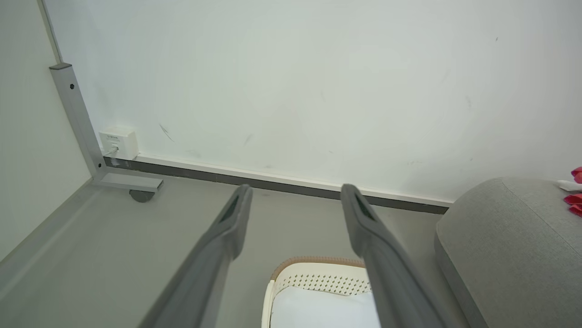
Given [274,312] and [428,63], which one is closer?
[274,312]

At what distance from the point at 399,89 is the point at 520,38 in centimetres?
31.6

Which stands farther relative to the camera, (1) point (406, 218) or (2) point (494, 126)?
(1) point (406, 218)

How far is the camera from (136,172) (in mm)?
772

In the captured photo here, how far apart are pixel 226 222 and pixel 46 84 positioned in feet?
2.137

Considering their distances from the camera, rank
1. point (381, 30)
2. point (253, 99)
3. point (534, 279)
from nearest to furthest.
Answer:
1. point (534, 279)
2. point (381, 30)
3. point (253, 99)

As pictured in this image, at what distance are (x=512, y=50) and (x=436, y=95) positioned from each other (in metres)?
0.208

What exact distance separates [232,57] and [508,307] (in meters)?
0.839

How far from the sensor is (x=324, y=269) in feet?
1.553

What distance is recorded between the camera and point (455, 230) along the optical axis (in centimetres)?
57.7

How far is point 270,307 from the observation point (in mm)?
360

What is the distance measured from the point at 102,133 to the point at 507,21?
1.163 meters

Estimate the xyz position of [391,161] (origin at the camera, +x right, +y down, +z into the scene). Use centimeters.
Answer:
(34.5, -4.0, 76.5)

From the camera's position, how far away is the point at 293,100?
2.128 ft

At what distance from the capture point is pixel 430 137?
70.8 centimetres

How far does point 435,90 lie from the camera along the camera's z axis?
622 millimetres

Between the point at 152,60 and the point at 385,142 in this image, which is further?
the point at 385,142

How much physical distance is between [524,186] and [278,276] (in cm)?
58.8

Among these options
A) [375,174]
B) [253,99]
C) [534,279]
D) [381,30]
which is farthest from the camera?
[375,174]

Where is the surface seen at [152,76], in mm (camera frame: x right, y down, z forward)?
(-396, -274, 614)

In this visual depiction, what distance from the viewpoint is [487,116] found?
66.1cm

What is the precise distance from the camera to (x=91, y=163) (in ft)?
1.957

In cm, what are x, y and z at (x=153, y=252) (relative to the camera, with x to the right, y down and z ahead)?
(-36.3, 20.6, 56.7)
